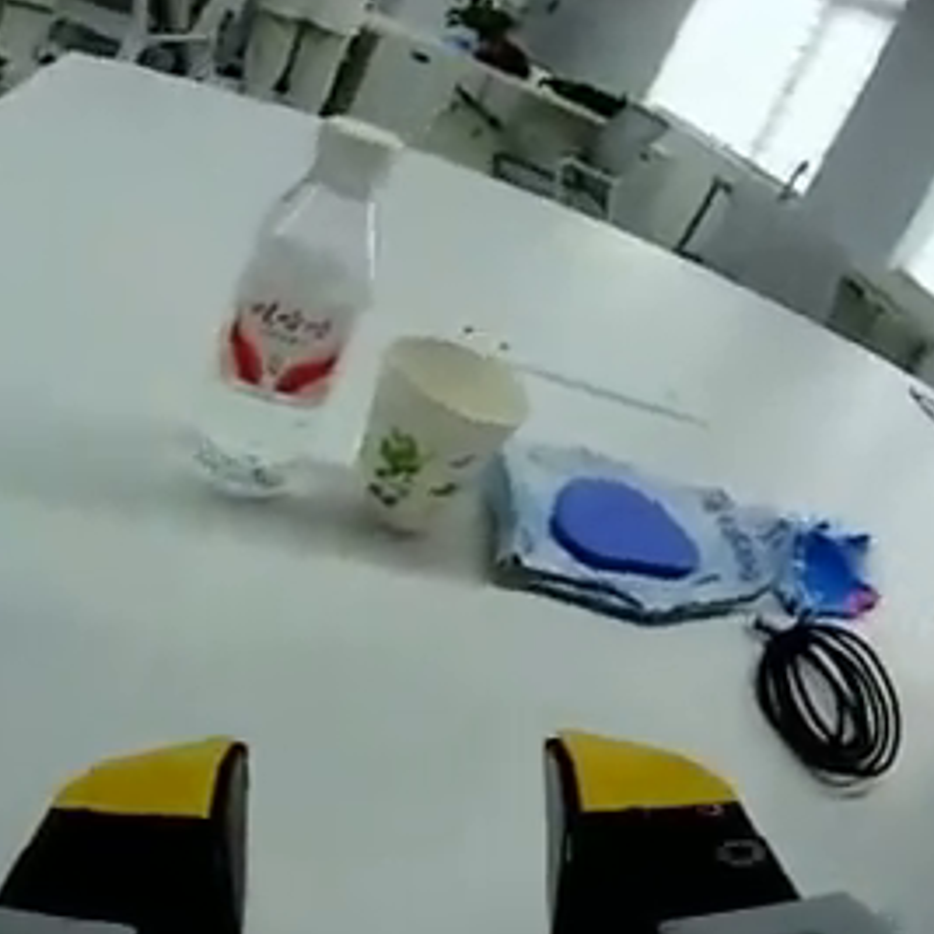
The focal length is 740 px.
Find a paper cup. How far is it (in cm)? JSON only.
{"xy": [435, 428], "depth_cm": 32.9}
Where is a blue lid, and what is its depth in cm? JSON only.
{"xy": [613, 536], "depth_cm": 41.8}
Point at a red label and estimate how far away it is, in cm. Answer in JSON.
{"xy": [299, 306], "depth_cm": 28.7}
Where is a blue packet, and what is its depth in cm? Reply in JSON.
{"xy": [820, 568], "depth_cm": 48.8}
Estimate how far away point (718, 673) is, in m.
0.373
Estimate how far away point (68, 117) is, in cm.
66.0
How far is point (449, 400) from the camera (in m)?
0.353
